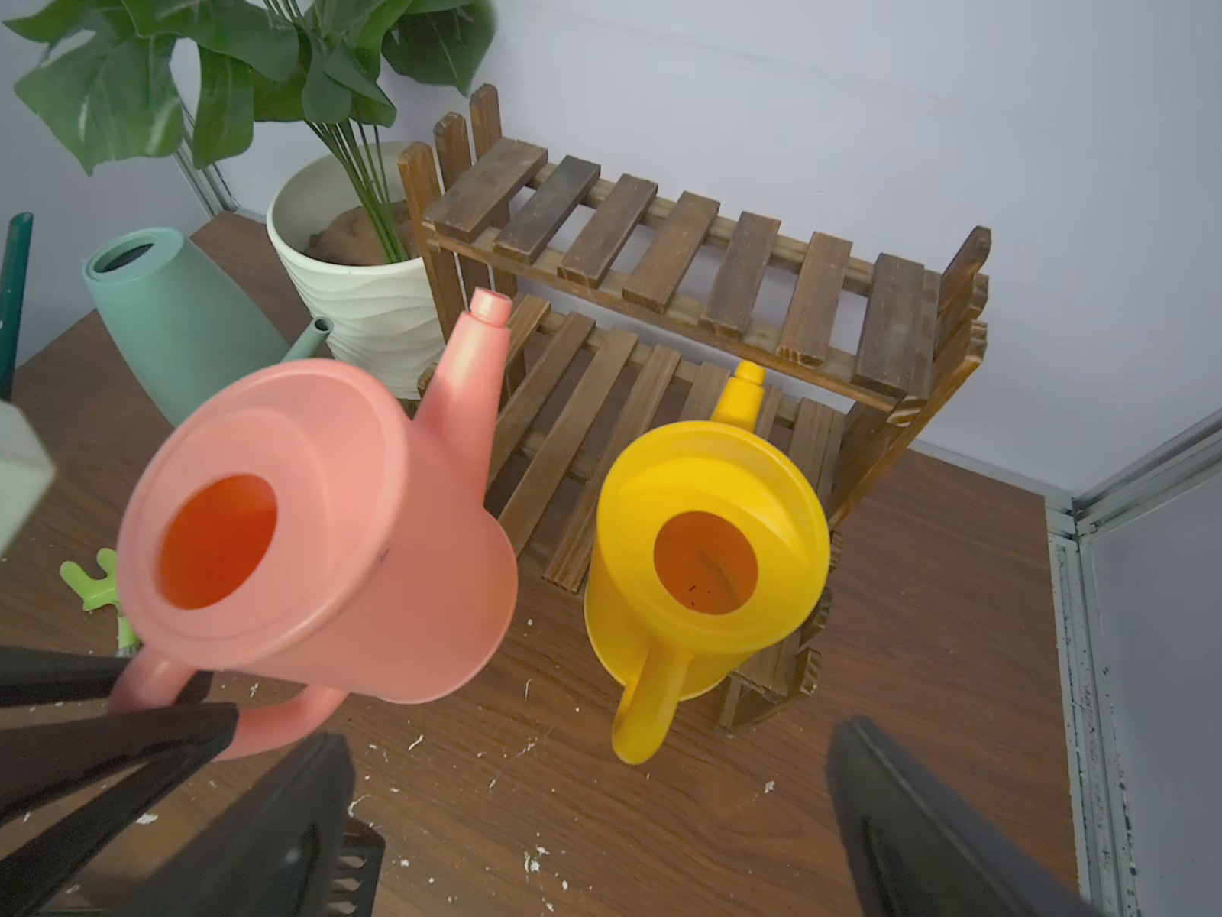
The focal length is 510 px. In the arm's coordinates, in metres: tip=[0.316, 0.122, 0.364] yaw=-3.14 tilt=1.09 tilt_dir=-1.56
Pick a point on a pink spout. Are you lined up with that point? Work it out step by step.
Pink spout: at (459, 406)
Going straight down, the gripper lands at: (584, 833)
Gap right in the picture ≈ -0.048 m
Gap up in the picture ≈ 0.120 m
Picture right, in the arm's axes = (cos(yaw), sin(yaw)) = (cos(-3.14), sin(-3.14)) = (-1.000, -0.002)
Picture up, in the arm's axes = (-sin(yaw), cos(yaw)) = (0.002, -1.000)
Move = gap right · picture right + gap up · picture up = -0.048 · (-1.000, -0.002) + 0.120 · (0.002, -1.000) = (0.048, -0.120) m
Goal = tip + move = (0.316, 0.122) + (0.048, -0.120) = (0.364, 0.002) m
Length of the move = √(0.048² + (-0.120)²) = 0.129 m
Lined up (within 0.02 m)? 0.129 ≥ 0.02, so no
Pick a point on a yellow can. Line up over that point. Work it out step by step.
Yellow can: at (703, 526)
Going straight down, the gripper lands at: (584, 833)
Gap right in the picture ≈ 0.052 m
Gap up in the picture ≈ 0.094 m
Picture right, in the arm's axes = (cos(yaw), sin(yaw)) = (cos(-3.14), sin(-3.14)) = (-1.000, -0.002)
Picture up, in the arm's axes = (-sin(yaw), cos(yaw)) = (0.002, -1.000)
Move = gap right · picture right + gap up · picture up = 0.052 · (-1.000, -0.002) + 0.094 · (0.002, -1.000) = (-0.052, -0.094) m
Goal = tip + move = (0.316, 0.122) + (-0.052, -0.094) = (0.264, 0.028) m
Length of the move = √((-0.052)² + (-0.094)²) = 0.107 m
Lined up to begin with (within 0.02 m)? 0.107 ≥ 0.02, so no
